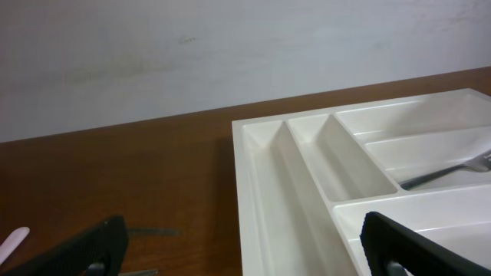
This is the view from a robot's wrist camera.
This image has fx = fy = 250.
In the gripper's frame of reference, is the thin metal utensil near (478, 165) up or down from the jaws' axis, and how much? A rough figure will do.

down: 11cm

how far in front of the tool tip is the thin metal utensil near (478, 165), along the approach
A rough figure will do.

22cm

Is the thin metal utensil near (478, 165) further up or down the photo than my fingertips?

up

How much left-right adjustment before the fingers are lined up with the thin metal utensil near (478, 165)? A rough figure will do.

right: 32cm

